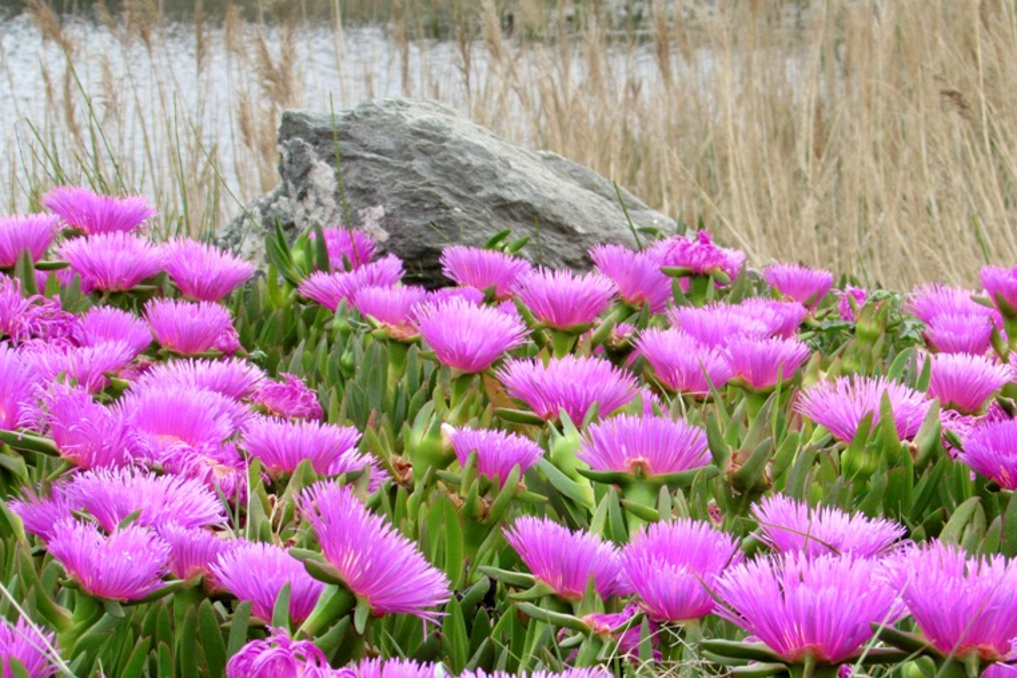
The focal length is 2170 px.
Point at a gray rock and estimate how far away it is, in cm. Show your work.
Pixel: (435, 188)
Opposite edges: (279, 172), (673, 226)
Size in the image = sqrt((673 - 279)^2 + (226 - 172)^2) = 398 px
Physical size: about 45.6 cm
Distance = focal length * physical size / size in the image = 2170 * 45.6 / 398 = 248.6 cm
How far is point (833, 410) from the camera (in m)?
1.48
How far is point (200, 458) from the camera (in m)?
1.35
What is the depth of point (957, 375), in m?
1.59
